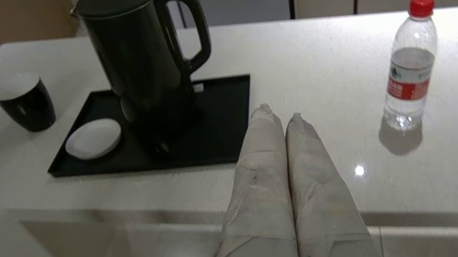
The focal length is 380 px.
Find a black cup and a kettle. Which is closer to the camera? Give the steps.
Black cup: pixel (19, 94), depth ≈ 70.6 cm
Kettle: pixel (121, 11), depth ≈ 54.7 cm
Compare the depths: 54.7 < 70.6
Closer: kettle
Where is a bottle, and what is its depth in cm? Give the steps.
Pixel: (415, 45)
Edges: (391, 58), (432, 67)
Span in pixels = √((432 − 391)² + (67 − 58)²) = 42 px
Physical span ≈ 6.0 cm
Distance = focal length × physical span / span in pixels = 380 × 6.0 / 42 = 54.3 cm
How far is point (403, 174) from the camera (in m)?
0.571
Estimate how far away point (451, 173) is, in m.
0.560
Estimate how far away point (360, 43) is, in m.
0.844
